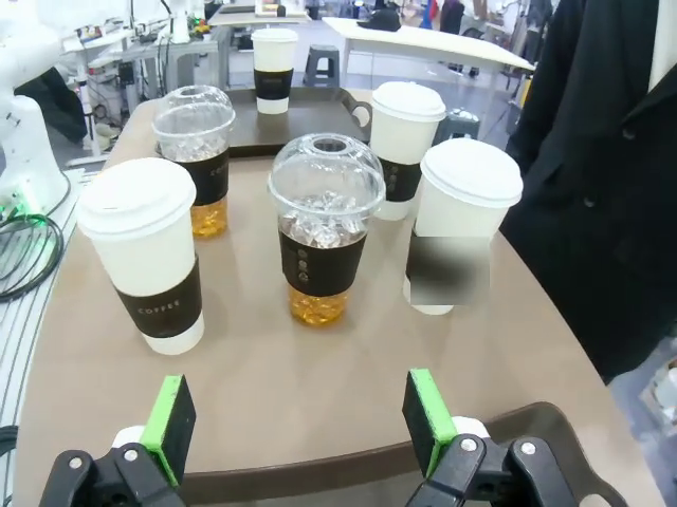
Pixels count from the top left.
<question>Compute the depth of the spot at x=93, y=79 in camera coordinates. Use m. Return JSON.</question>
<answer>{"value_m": 2.27}</answer>
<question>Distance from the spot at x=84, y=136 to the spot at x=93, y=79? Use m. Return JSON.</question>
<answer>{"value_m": 0.51}</answer>
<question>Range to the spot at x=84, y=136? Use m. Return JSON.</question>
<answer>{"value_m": 2.20}</answer>
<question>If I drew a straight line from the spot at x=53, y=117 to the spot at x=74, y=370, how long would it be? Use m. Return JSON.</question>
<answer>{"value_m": 2.74}</answer>
